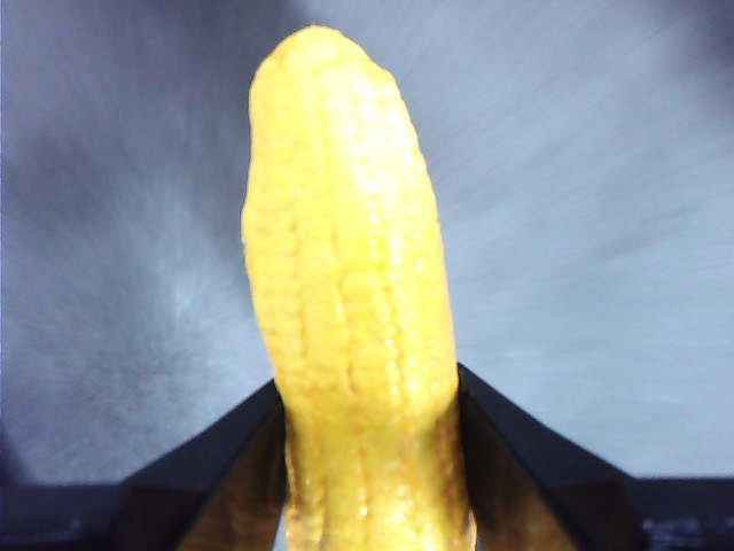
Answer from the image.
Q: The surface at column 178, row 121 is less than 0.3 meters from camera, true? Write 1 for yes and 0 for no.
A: 1
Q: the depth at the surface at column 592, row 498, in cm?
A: 8.4 centimeters.
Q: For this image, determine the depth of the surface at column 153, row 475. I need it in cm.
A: 8.1 centimeters.
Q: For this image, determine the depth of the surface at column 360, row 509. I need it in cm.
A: 10.9 centimeters.
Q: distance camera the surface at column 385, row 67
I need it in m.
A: 0.198 meters.
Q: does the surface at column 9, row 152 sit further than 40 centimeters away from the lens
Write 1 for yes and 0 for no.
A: 0
